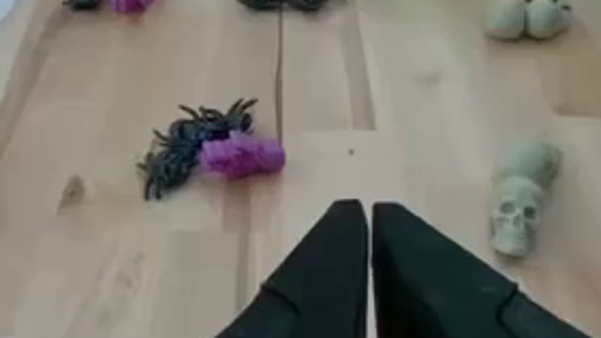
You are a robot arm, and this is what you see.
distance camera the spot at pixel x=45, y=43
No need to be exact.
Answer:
36 cm
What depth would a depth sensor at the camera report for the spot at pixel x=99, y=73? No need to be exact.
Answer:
34 cm
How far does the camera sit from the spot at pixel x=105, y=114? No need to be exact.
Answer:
32 cm
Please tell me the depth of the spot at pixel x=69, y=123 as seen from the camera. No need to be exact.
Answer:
31 cm
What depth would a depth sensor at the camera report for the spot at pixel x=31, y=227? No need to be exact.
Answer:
26 cm
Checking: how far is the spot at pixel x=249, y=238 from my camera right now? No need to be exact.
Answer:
26 cm
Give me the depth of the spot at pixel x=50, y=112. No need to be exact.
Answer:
32 cm
